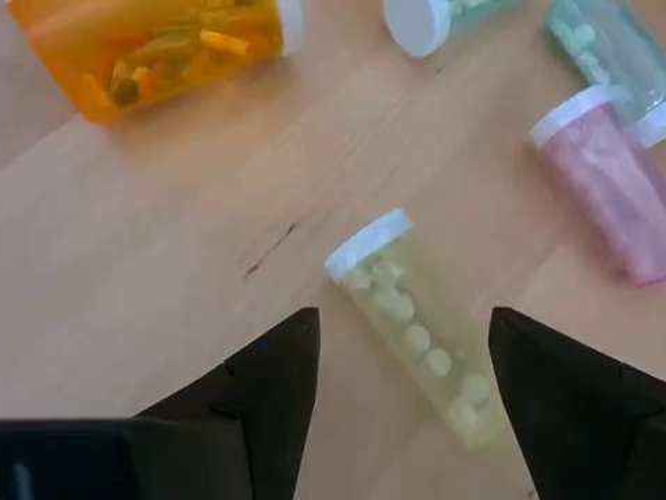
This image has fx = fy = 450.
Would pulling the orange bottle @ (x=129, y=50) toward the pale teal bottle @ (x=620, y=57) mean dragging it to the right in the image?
yes

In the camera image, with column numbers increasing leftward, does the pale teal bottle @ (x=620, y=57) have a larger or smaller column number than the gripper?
smaller

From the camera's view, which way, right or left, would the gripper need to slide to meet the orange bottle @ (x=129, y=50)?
left

